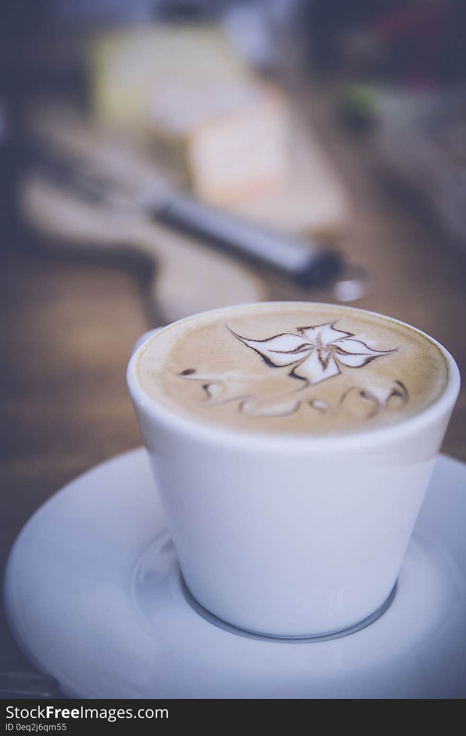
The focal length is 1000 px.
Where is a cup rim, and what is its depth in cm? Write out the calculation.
Pixel: (294, 438)
Edges: (132, 400), (454, 403)
Size in the image = sqrt((454 - 132)^2 + (403 - 400)^2) = 322 px
Physical size ≈ 8.5 cm
Depth = focal length * physical size / size in the image = 1000 * 8.5 / 322 = 26.4 cm
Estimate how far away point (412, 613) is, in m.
0.29
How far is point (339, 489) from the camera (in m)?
0.27
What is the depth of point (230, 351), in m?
0.31
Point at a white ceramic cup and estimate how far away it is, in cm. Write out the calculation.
Pixel: (292, 511)
Edges: (166, 511), (416, 513)
Size in the image = sqrt((416 - 166)^2 + (513 - 511)^2) = 250 px
Physical size ≈ 7.0 cm
Depth = focal length * physical size / size in the image = 1000 * 7.0 / 250 = 28.0 cm
